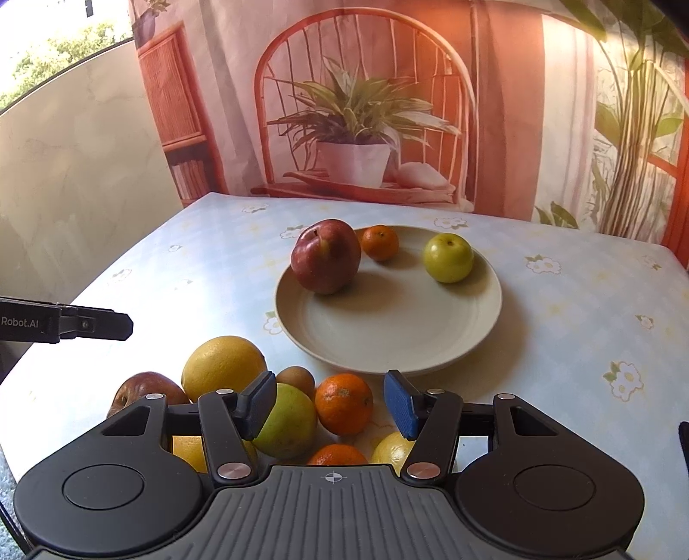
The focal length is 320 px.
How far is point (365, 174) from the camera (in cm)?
55.2
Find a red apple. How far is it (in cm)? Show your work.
Location: (326, 261)
Edge pixels: (295, 276), (358, 238)
Span in the image = √((358 − 295)² + (276 − 238)²) = 74 px
True span ≈ 6.5 cm
Depth = focal length × true span / span in the image = 320 × 6.5 / 74 = 28.1 cm
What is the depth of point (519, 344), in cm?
23.2
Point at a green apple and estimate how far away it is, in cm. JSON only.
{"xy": [448, 257], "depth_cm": 27.2}
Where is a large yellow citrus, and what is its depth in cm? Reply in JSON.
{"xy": [221, 366], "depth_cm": 19.5}
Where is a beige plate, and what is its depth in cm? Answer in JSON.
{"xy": [387, 345], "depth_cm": 25.0}
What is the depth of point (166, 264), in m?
0.41
